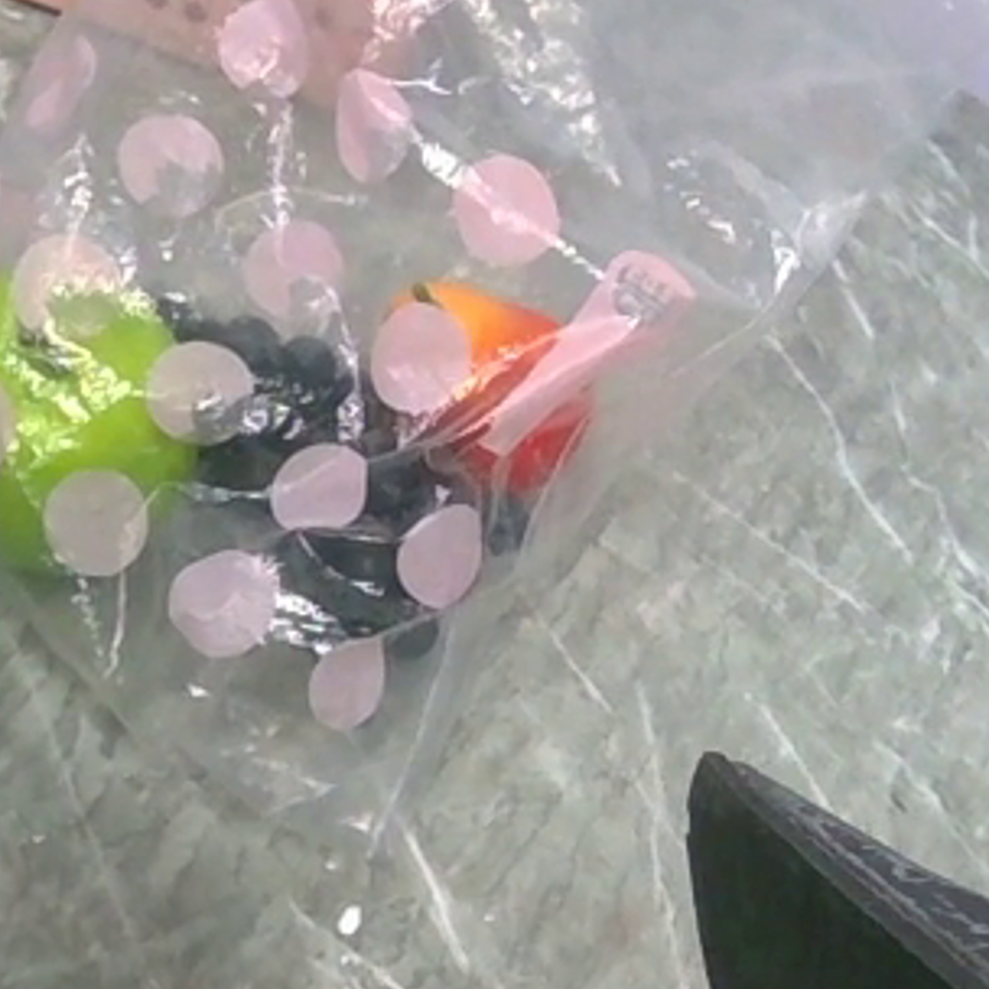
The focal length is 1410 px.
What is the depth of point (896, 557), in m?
0.476
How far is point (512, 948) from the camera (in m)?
0.369
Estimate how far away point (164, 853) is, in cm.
36.0
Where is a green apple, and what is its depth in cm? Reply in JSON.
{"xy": [21, 405], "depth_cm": 32.8}
